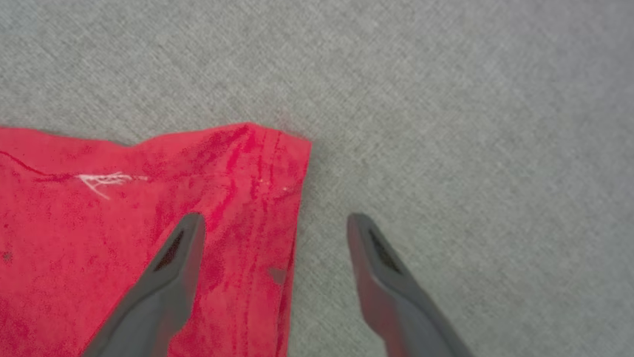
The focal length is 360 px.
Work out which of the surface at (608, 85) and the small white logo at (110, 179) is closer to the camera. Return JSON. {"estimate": "small white logo at (110, 179)"}
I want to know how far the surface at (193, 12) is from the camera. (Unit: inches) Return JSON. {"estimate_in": 5.8}
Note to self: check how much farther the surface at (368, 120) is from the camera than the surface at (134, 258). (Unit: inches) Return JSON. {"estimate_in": 0.9}
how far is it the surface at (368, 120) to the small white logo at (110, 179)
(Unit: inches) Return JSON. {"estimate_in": 4.3}
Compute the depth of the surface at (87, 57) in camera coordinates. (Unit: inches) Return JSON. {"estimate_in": 5.4}
